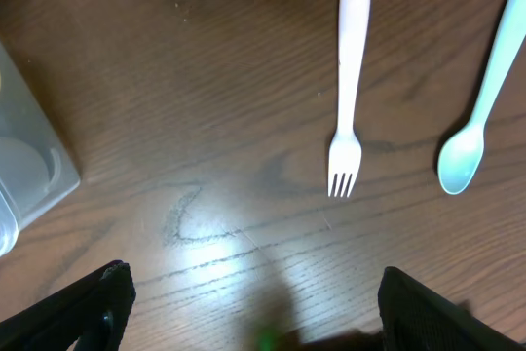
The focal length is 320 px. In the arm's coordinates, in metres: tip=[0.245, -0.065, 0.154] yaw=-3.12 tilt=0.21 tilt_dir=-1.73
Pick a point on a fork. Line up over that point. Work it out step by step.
Fork: at (346, 150)
Spot straight below the gripper: (244, 171)
Offset right in the image ≈ 0.079 m
Offset up in the image ≈ 0.019 m
Image right, in the arm's axes = (cos(yaw), sin(yaw)) = (cos(-3.12), sin(-3.12)) = (-1.000, -0.022)
Image up, in the arm's axes = (-sin(yaw), cos(yaw)) = (0.022, -1.000)
Move = offset right × image right + offset up × image up = 0.079 × (-1.000, -0.022) + 0.019 × (0.022, -1.000) = (-0.079, -0.021) m
Goal = tip + move = (0.245, -0.065) + (-0.079, -0.021) = (0.166, -0.086) m
Distance to move = √((-0.079)² + (-0.021)²) = 0.082 m
Lined up to begin with (within 0.02 m)? 0.082 ≥ 0.02, so no
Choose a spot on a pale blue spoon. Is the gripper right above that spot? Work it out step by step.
Pale blue spoon: at (463, 149)
Spot straight below the gripper: (244, 171)
Offset right in the image ≈ 0.172 m
Offset up in the image ≈ 0.021 m
Image right, in the arm's axes = (cos(yaw), sin(yaw)) = (cos(-3.12), sin(-3.12)) = (-1.000, -0.022)
Image up, in the arm's axes = (-sin(yaw), cos(yaw)) = (0.022, -1.000)
Move = offset right × image right + offset up × image up = 0.172 × (-1.000, -0.022) + 0.021 × (0.022, -1.000) = (-0.172, -0.025) m
Goal = tip + move = (0.245, -0.065) + (-0.172, -0.025) = (0.073, -0.090) m
Distance to move = √((-0.172)² + (-0.025)²) = 0.174 m
Lined up (within 0.02 m)? 0.174 ≥ 0.02, so no
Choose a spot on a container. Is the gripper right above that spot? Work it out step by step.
Container: at (11, 175)
Spot straight below the gripper: (244, 171)
Offset right in the image ≈ -0.138 m
Offset up in the image ≈ 0.013 m
Image right, in the arm's axes = (cos(yaw), sin(yaw)) = (cos(-3.12), sin(-3.12)) = (-1.000, -0.022)
Image up, in the arm's axes = (-sin(yaw), cos(yaw)) = (0.022, -1.000)
Move = offset right × image right + offset up × image up = -0.138 × (-1.000, -0.022) + 0.013 × (0.022, -1.000) = (0.138, -0.010) m
Goal = tip + move = (0.245, -0.065) + (0.138, -0.010) = (0.383, -0.075) m
Distance to move = √(0.138² + (-0.010)²) = 0.138 m
Lined up (within 0.02 m)? 0.138 ≥ 0.02, so no
